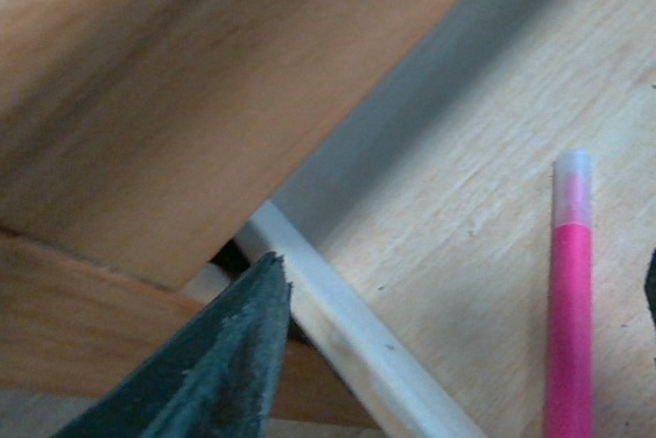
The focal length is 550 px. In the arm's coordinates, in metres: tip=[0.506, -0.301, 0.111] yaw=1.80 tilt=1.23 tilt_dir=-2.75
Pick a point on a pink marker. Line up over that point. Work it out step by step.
Pink marker: pixel (569, 356)
Where the gripper would land: (569, 423)
Offset right in the picture ~ 0.003 m
Offset up in the picture ~ 0.023 m
Picture right, in the arm's axes = (cos(yaw), sin(yaw)) = (cos(1.80), sin(1.80)) = (-0.227, 0.974)
Picture up, in the arm's axes = (-sin(yaw), cos(yaw)) = (-0.974, -0.227)
Move = offset right * picture right + offset up * picture up = 0.003 * (-0.227, 0.974) + 0.023 * (-0.974, -0.227) = (-0.023, -0.002) m
Goal = tip + move = (0.506, -0.301) + (-0.023, -0.002) = (0.483, -0.303) m
Distance to move = sqrt((-0.023)**2 + (-0.002)**2) = 0.023 m
Lined up to begin with (within 0.02 m)? 0.023 >= 0.02, so no
